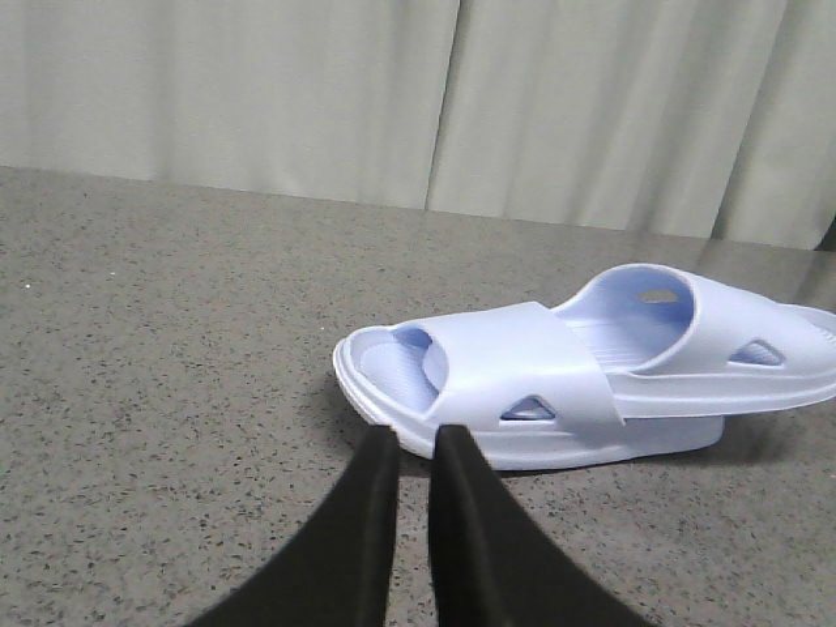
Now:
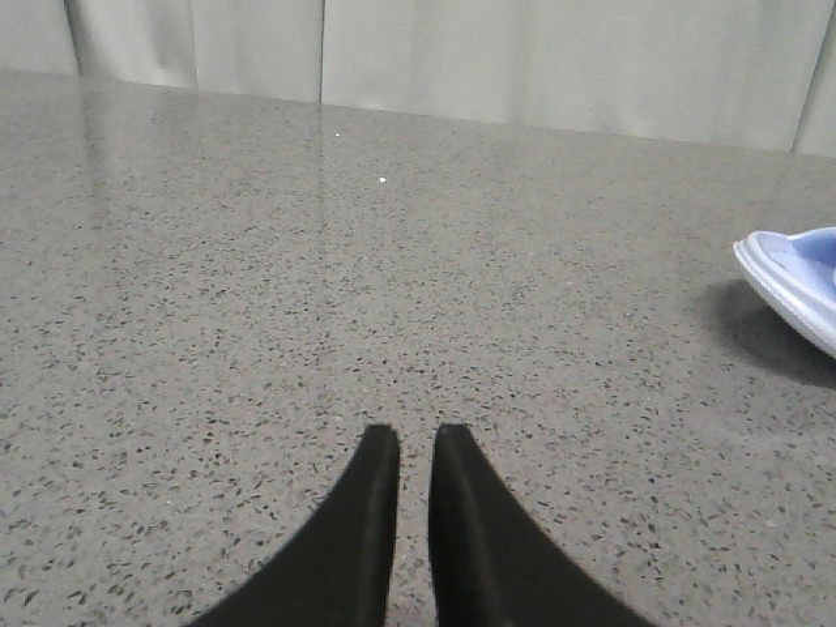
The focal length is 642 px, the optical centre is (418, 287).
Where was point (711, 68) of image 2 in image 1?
[349, 135]
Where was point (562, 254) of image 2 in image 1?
[185, 354]
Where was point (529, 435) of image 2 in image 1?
[102, 616]
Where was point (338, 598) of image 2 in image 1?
on the gripper
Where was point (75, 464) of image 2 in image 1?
out of view
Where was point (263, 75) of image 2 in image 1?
out of view
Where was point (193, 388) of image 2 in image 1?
out of view
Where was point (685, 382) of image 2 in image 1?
[284, 499]
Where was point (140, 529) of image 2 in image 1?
out of view
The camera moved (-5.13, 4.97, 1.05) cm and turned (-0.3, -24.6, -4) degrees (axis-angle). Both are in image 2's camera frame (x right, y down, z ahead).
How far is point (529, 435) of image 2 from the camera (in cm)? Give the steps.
Same point in image 1: (102, 616)
Lens distortion: small
Without the rotation = (102, 616) rotated by (0.3, 24.6, 4) degrees = (381, 565)
Shift in x = 381 - 529 = -148 px
Pixels from centre = 381 - 418 = -37 px
Depth = (focal length * move right - pixels from centre * move ahead) / shift = (642 * (-5.13) - (-37) * 1.05) / (-148) = (-3293.46 - (-38.85)) / (-148) = -3254.61 / (-148) = 22.0 cm
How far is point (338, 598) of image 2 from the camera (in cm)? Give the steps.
Same point in image 1: it moves with the camera, so can't triangulate
Estimated depth ~ 6.4 cm
